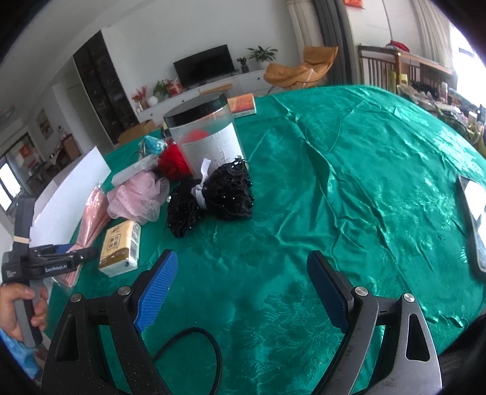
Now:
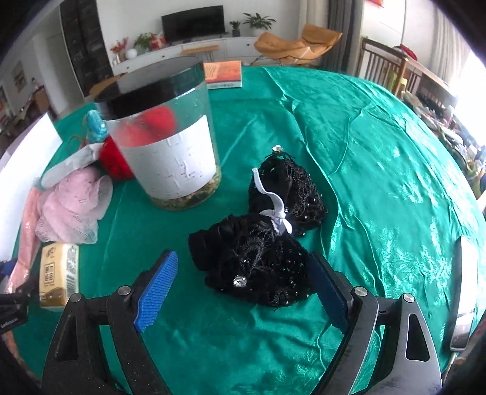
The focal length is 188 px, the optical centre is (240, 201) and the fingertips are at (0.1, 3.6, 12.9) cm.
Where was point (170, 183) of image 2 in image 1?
[215, 165]
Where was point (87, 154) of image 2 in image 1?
[151, 159]
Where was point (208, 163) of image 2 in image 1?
[238, 153]
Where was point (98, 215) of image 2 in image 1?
[160, 201]
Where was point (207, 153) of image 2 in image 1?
[237, 149]
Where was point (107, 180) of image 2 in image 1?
[165, 180]
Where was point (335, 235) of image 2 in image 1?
[331, 184]
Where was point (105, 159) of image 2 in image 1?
[165, 163]
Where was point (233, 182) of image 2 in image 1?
[257, 168]
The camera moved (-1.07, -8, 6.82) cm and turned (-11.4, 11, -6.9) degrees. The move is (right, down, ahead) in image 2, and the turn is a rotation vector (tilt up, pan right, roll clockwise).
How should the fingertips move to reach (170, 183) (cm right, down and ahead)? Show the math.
Same point in image 1: (215, 165)
Lens distortion: small
Without the rotation = (215, 165) rotated by (11.4, -11, 6.9) degrees = (181, 116)
Parallax in y = 116 - 183 = -67 px
Pixels from centre = 116 - 201 = -85 px
Depth = (focal length · move down - pixels from centre · move ahead) / parallax = (188 · (-8) - (-85) · 6.82) / (-67) = (-1504 - (-579.7)) / (-67) = -924.3 / (-67) = 13.8 cm
Right of the camera ≈ -5.3 cm
Down from the camera ≈ -1.4 cm
From the fingertips = (right, down, depth) - fingertips = (-5.3, -1.4, 13.8) - (0.1, 3.6, 12.9) = (-5.4, -5.0, 0.9) cm
Between the fingers? no
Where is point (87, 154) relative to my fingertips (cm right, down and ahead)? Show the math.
Same point in image 1: (151, 159)
Lens distortion: too large to triangulate
Depth by eye ≈ 14.0 cm
Right of the camera ≈ -15.6 cm
Down from the camera ≈ -4.7 cm
From the fingertips = (right, down, depth) - fingertips = (-15.6, -4.7, 14.0) - (0.1, 3.6, 12.9) = (-15.7, -8.3, 1.1) cm
Between the fingers? no
